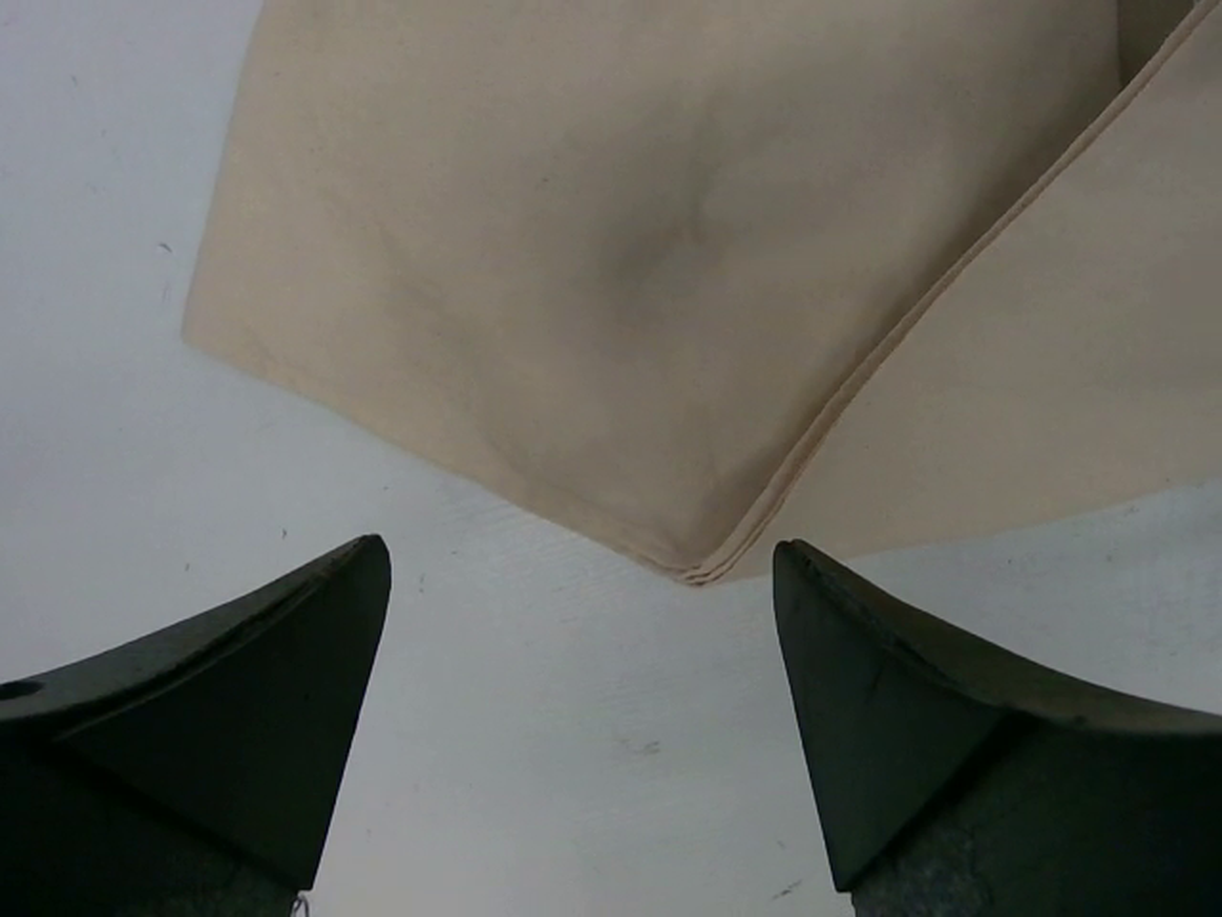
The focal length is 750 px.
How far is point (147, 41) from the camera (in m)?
0.230
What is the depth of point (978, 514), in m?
0.274
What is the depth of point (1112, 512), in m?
0.272
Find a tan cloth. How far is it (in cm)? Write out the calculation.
Location: (592, 249)
Edges: (193, 291), (1203, 291)
Apparent size = 1203 - 193 = 1010 px
Actual size: about 33.5 cm
Distance from the camera = focal length * actual size / apparent size = 750 * 33.5 / 1010 = 24.9 cm
